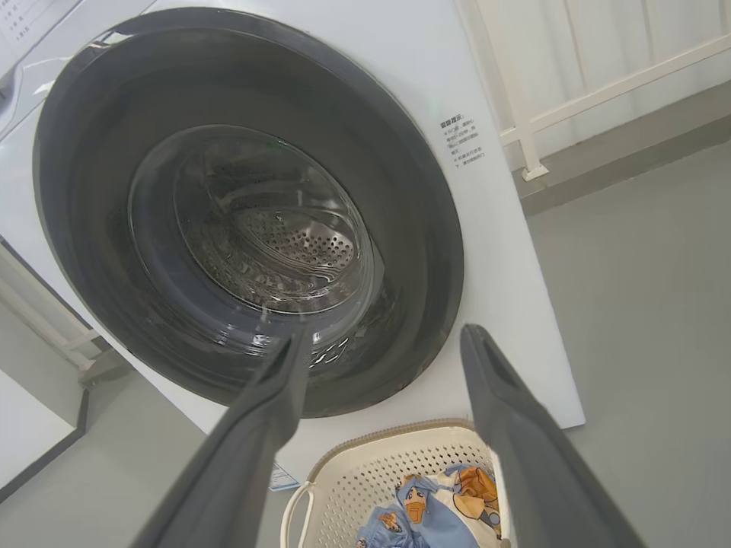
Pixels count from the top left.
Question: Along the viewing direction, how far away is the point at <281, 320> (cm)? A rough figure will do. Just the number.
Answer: 55

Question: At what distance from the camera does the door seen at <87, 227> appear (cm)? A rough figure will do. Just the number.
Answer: 44

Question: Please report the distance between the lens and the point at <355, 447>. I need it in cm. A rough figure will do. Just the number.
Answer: 57

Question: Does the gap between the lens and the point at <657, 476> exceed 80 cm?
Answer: No.

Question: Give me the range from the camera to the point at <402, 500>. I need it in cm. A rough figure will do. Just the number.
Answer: 50

